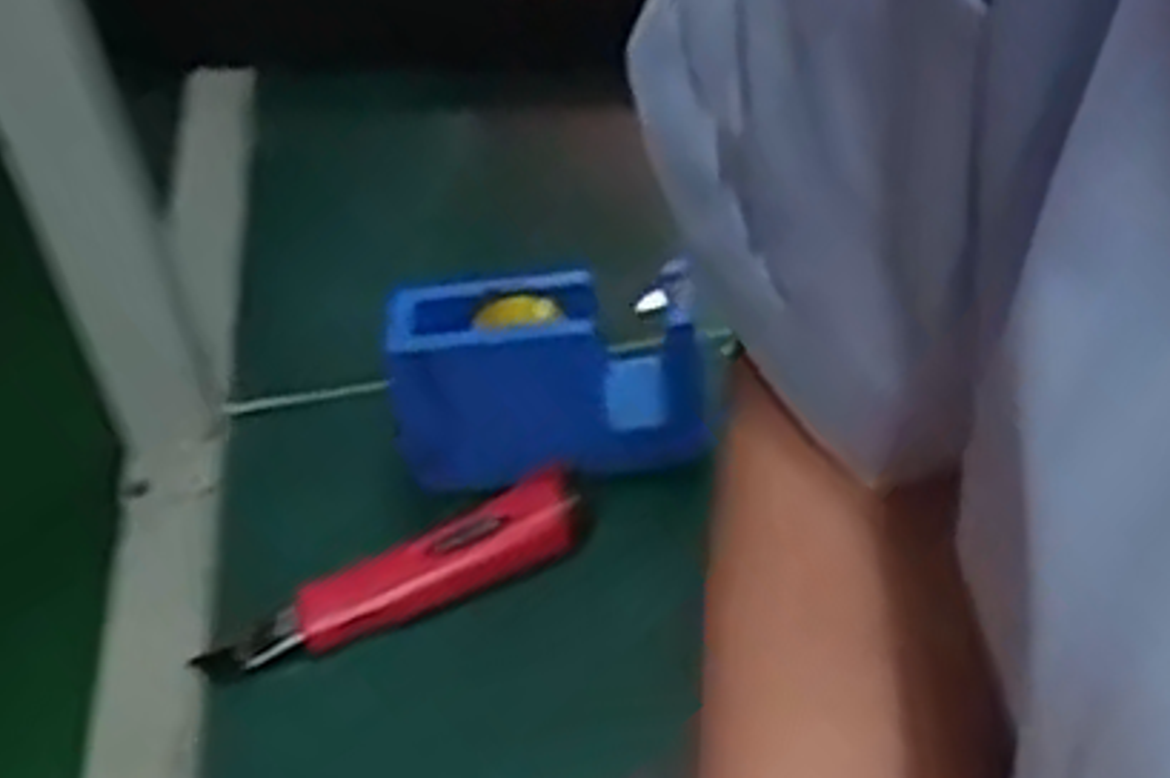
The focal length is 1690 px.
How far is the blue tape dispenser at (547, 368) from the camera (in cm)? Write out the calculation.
Endpoints: (388, 395), (704, 358)
Physical size: about 13.7 cm
Apparent size = sqrt((704 - 388)^2 + (395 - 358)^2) = 318 px
Depth = focal length * physical size / apparent size = 1690 * 13.7 / 318 = 72.8 cm
